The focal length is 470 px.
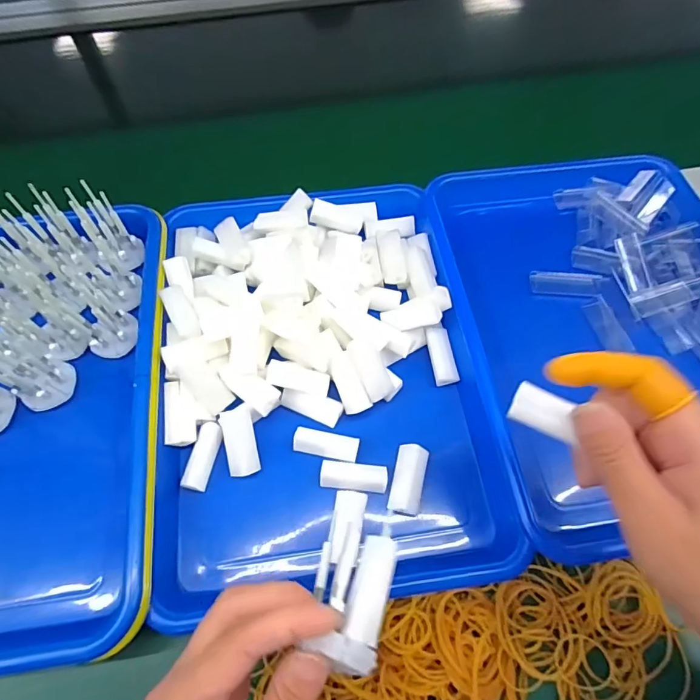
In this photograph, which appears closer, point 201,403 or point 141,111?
point 201,403

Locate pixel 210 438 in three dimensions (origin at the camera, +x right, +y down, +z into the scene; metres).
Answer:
(-0.100, 0.063, 0.333)

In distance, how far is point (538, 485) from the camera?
320mm

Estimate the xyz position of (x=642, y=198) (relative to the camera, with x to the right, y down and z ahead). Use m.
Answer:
(0.265, -0.138, 0.423)

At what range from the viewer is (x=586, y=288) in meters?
0.40

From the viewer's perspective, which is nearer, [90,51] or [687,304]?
[687,304]

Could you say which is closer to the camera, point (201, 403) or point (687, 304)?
point (201, 403)

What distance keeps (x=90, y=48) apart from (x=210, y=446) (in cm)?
118.6

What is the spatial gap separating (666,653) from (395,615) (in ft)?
0.55

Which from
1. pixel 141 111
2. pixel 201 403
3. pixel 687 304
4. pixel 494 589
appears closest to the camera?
pixel 494 589

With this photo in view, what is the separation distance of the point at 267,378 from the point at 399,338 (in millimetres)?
102

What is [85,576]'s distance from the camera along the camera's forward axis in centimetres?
28.9

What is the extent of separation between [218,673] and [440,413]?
8.75 inches

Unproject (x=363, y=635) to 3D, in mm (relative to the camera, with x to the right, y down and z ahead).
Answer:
(6, 126, 206)

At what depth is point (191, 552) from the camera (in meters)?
0.31

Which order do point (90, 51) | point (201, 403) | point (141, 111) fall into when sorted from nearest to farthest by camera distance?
point (201, 403) → point (90, 51) → point (141, 111)

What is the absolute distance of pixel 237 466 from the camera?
0.32 m

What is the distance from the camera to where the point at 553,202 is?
0.45 m

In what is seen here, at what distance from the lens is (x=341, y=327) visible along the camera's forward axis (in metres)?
0.35

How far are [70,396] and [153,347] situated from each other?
7.4 cm

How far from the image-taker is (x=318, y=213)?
41.2cm

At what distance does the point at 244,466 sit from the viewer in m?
0.32

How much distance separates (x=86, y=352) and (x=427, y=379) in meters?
0.26
